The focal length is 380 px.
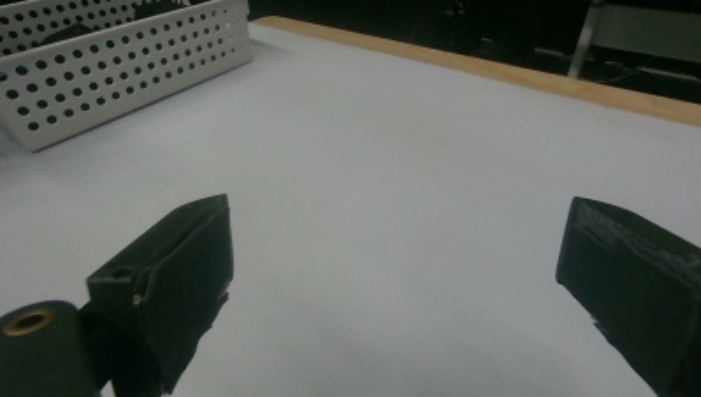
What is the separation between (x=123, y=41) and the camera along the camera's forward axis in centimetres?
37.4

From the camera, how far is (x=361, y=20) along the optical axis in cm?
159.4

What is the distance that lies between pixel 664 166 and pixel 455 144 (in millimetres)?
161

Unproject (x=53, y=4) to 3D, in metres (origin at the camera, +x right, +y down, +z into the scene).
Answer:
(-0.368, -0.241, 0.473)

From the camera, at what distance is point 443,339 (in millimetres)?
198

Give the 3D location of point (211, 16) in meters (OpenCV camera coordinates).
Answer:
(-0.157, -0.206, 0.430)

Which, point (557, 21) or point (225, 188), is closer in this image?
point (225, 188)

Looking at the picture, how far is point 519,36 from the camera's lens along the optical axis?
1666mm

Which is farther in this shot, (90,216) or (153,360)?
(90,216)

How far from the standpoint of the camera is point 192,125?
15.00 inches

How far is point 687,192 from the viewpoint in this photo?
269 millimetres

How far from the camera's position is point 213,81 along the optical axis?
0.459 metres

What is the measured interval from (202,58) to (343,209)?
293mm

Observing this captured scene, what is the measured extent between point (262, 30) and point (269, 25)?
0.085 metres

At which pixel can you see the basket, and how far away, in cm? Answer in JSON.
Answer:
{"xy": [116, 71], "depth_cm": 37.7}

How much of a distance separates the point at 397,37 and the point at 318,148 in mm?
1417

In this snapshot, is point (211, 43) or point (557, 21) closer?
point (211, 43)

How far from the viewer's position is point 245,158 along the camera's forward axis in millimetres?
332
